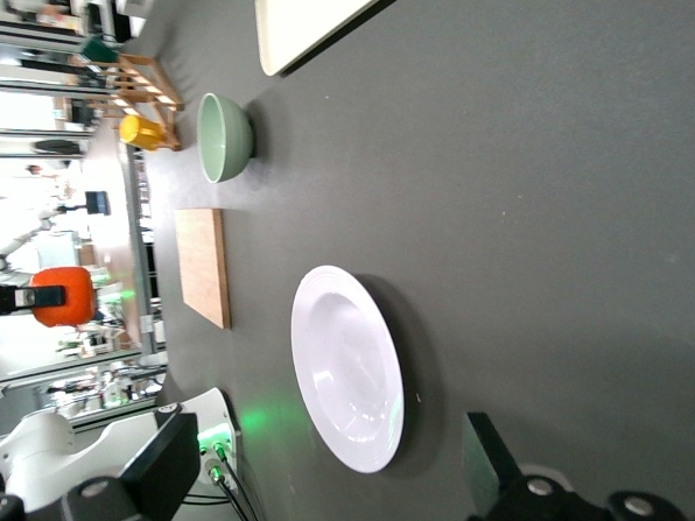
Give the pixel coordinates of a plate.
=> (348, 365)
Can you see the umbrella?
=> no
